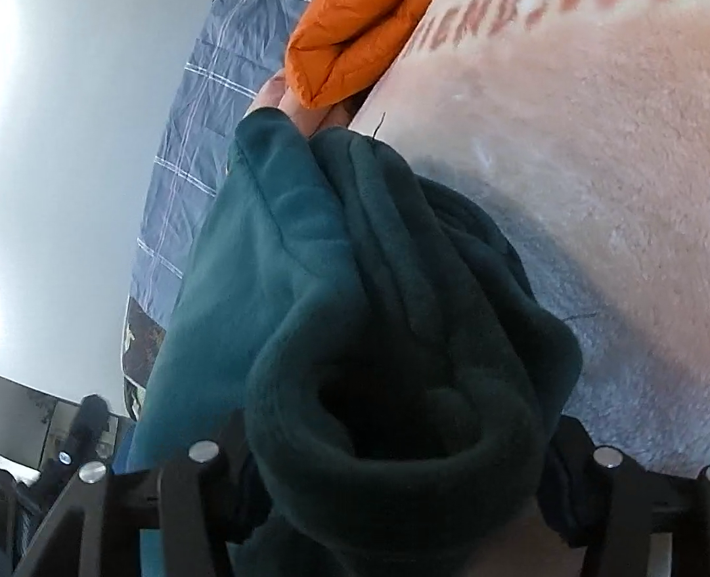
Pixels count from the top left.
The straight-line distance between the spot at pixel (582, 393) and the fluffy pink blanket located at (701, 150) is 3 inches.
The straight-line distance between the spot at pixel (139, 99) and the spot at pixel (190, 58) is 10 inches.
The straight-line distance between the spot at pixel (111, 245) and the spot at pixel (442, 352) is 63 inches.
